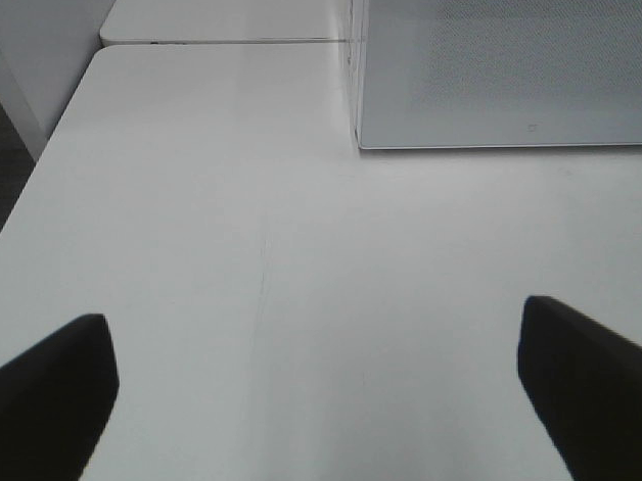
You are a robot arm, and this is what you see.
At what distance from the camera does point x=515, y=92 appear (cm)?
49.1 cm.
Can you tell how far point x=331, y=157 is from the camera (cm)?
55.8 cm.
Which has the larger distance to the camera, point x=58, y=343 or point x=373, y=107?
Point x=373, y=107.
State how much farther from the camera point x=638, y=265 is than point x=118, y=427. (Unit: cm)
8.6 cm.
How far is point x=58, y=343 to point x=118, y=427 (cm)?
30.4 cm.
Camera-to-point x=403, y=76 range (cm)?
46.8 cm.
